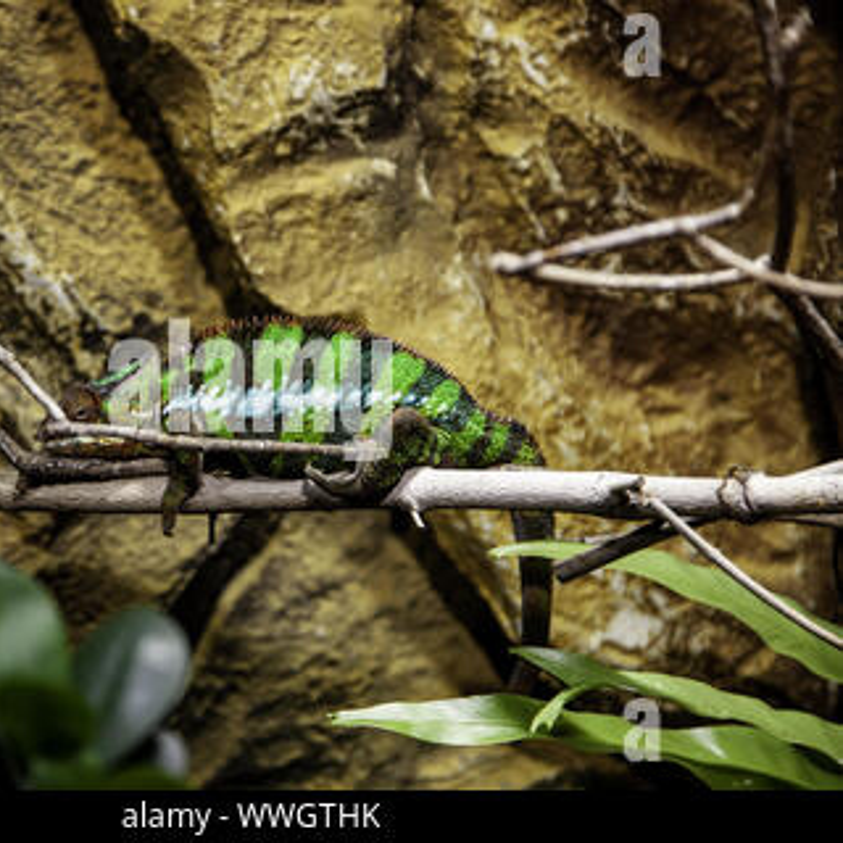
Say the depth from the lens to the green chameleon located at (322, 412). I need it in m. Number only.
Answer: 0.651
